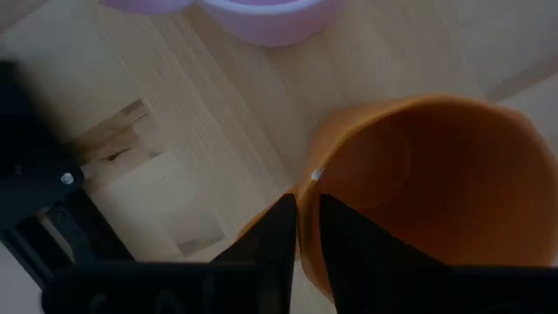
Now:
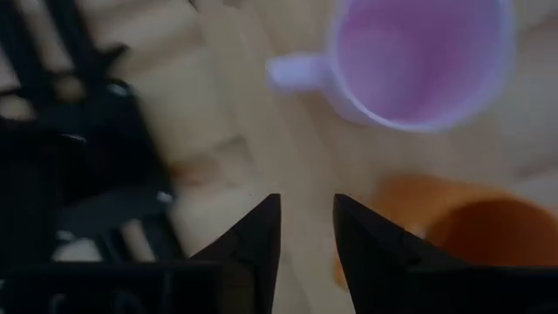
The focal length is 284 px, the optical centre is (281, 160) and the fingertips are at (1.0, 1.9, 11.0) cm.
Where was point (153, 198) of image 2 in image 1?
[58, 181]
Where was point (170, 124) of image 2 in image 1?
[63, 89]
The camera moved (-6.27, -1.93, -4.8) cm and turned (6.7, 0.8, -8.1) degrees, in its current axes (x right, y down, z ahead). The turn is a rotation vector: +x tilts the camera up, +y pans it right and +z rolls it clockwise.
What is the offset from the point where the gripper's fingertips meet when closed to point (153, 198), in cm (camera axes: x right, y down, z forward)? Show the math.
Same point in image 1: (58, 181)
Lens distortion: small
Corrected for the turn = (58, 181) rotated by (-6.7, -0.8, 8.1) degrees = (46, 182)
Parallax in x = 46 - 153 = -107 px
Pixels from centre = 46 - 281 = -235 px
Depth = (focal length × move right - pixels from centre × move ahead) / parallax = (284 × (-6.27) - (-235) × (-4.8)) / (-107) = (-1780.68 - 1128) / (-107) = -2908.68 / (-107) = 27.2 cm
Right of the camera = (x - centre x) × depth / focal length = (153 - 281) × 27.2 / 284 = -12.3 cm
Down from the camera = (y - centre y) × depth / focal length = (198 - 160) × 27.2 / 284 = 3.6 cm
From the fingertips = (right, down, depth) - fingertips = (-12.3, 3.6, 27.2) - (1.0, 1.9, 11.0) = (-13.3, 1.7, 16.2) cm
Between the fingers? no
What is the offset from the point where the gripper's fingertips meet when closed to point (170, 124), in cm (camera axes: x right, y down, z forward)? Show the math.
Same point in image 1: (63, 89)
Lens distortion: small
Corrected for the turn = (63, 89) rotated by (-6.7, -0.8, 8.1) degrees = (73, 93)
Parallax in x = 73 - 170 = -97 px
Pixels from centre = 73 - 281 = -208 px
Depth = (focal length × move right - pixels from centre × move ahead) / parallax = (284 × (-6.27) - (-208) × (-4.8)) / (-97) = (-1780.68 - 998.4) / (-97) = -2779.08 / (-97) = 28.7 cm
Right of the camera = (x - centre x) × depth / focal length = (170 - 281) × 28.7 / 284 = -11.2 cm
Down from the camera = (y - centre y) × depth / focal length = (124 - 160) × 28.7 / 284 = -3.6 cm
From the fingertips = (right, down, depth) - fingertips = (-11.2, -3.6, 28.7) - (1.0, 1.9, 11.0) = (-12.2, -5.5, 17.7) cm
Between the fingers? no
